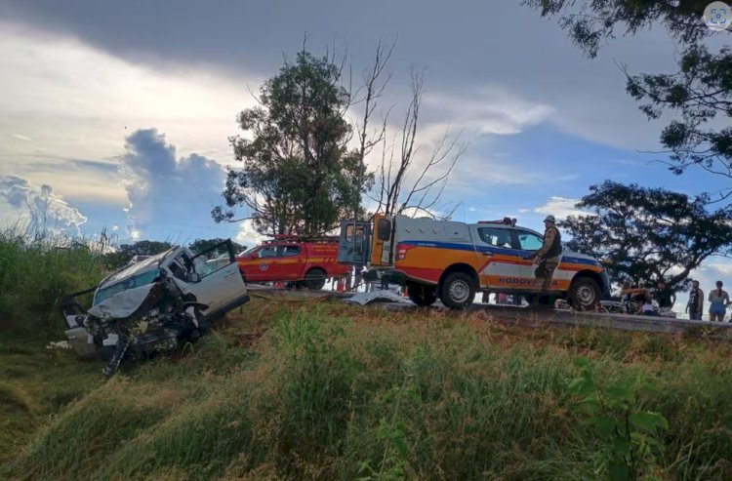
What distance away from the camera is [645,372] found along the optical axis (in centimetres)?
493

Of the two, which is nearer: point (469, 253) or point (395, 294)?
point (469, 253)

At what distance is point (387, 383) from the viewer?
17.8 ft

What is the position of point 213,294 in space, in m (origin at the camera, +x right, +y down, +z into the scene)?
(-2.57, 0.90, 10.72)

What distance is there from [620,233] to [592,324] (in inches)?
880

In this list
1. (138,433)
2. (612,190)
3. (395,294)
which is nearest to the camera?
(138,433)

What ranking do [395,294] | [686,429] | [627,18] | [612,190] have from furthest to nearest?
1. [612,190]
2. [395,294]
3. [627,18]
4. [686,429]

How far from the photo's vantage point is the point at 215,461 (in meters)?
5.01

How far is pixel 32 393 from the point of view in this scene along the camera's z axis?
315 inches

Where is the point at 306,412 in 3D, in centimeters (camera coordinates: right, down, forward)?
(-49, 143, 530)

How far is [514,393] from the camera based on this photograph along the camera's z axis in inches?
191

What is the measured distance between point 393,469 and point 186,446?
2.19 meters

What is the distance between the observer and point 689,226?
2608 cm

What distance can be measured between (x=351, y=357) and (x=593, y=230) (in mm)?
27091

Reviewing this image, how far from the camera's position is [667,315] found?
17594 mm

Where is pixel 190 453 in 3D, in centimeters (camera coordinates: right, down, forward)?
(-143, 174, 520)

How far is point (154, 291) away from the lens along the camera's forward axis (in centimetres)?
935

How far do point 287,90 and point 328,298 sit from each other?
17.9 meters

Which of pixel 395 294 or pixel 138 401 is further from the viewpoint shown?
pixel 395 294

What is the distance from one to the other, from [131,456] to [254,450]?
1048mm

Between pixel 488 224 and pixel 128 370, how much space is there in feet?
25.8

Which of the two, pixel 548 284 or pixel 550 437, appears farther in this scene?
pixel 548 284

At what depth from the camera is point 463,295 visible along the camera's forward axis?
13.1 meters
